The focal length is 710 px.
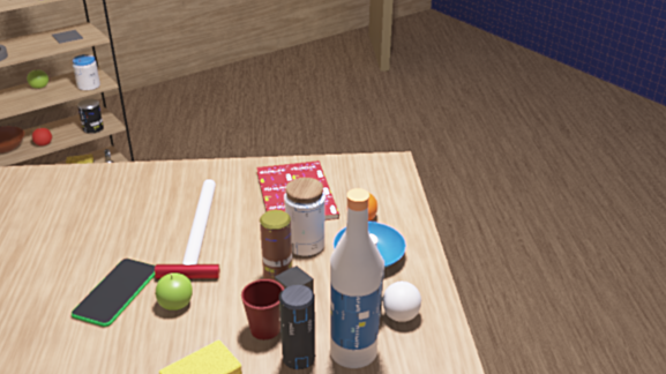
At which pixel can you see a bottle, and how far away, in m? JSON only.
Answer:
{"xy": [354, 289], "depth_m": 1.013}

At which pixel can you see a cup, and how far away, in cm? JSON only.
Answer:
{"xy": [262, 318], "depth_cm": 111.6}

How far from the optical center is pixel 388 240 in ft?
4.44

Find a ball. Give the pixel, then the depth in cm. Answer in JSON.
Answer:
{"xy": [402, 301], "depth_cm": 114.9}

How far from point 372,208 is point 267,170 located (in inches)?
11.21

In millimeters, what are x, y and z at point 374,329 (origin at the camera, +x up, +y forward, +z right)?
(-217, 1077, 63)

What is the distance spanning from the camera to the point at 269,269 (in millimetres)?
1239

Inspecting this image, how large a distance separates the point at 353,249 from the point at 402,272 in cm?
32.1

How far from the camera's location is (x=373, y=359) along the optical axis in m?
1.11

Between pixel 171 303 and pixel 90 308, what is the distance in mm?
141

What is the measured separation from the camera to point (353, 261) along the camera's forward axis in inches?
39.23

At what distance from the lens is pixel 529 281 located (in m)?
2.48

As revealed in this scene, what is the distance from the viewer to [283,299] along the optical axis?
3.406ft

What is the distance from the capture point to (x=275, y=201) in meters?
1.46

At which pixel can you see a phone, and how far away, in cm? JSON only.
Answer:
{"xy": [114, 292], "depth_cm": 123.6}

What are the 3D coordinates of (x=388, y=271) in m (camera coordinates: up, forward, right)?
(-0.155, 1.294, 0.101)

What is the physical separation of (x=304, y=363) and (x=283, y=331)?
0.216ft

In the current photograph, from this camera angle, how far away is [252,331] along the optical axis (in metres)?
1.15
